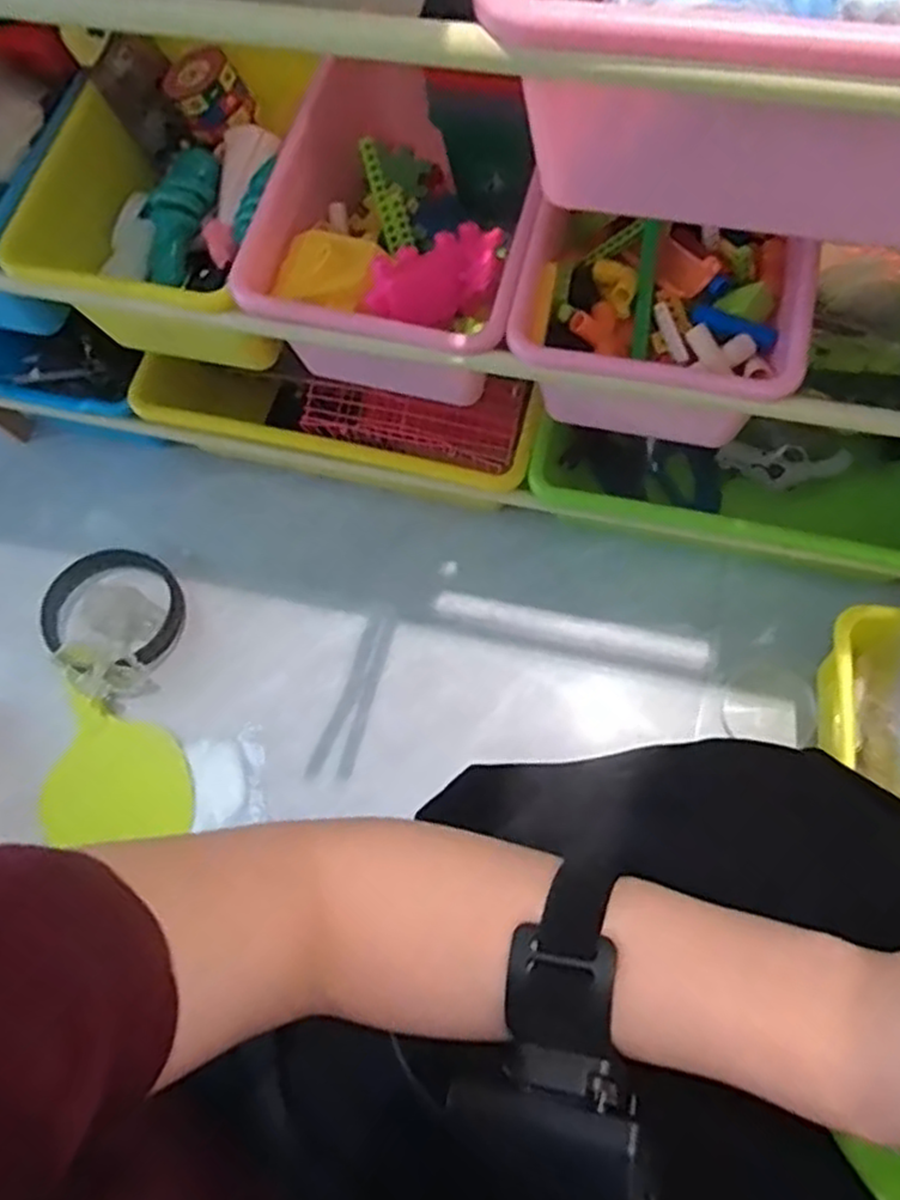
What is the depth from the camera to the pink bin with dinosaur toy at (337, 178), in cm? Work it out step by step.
Opposite edges: (421, 71), (306, 367)
Physical size parallel to the image plane ≈ 25.2 cm
Size in pixels = √((421 − 306)² + (367 − 71)²) = 318 px
Focal length ≈ 760 px
Depth = focal length × physical size ÷ size in pixels = 760 × 25.2 ÷ 318 = 60.2 cm
